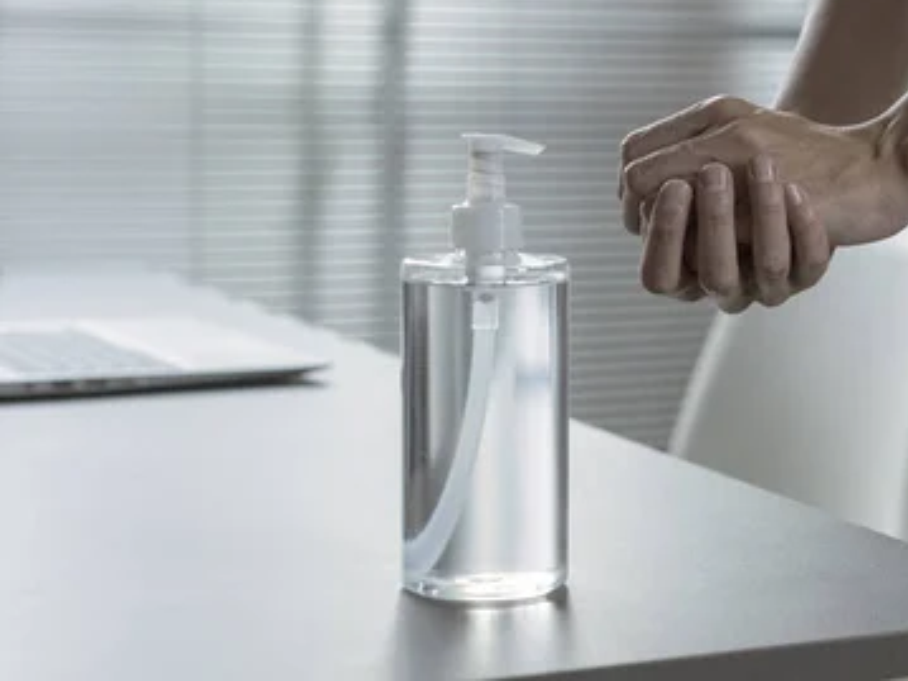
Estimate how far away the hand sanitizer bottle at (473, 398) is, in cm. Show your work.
Opposite edges: (485, 133), (482, 604)
Physical size ≈ 20.6 cm
Apparent size = √((485 - 482)² + (604 - 133)²) = 471 px
Focal length ≈ 3780 px
Distance = focal length · physical size / apparent size = 3780 · 20.6 / 471 = 165.3 cm
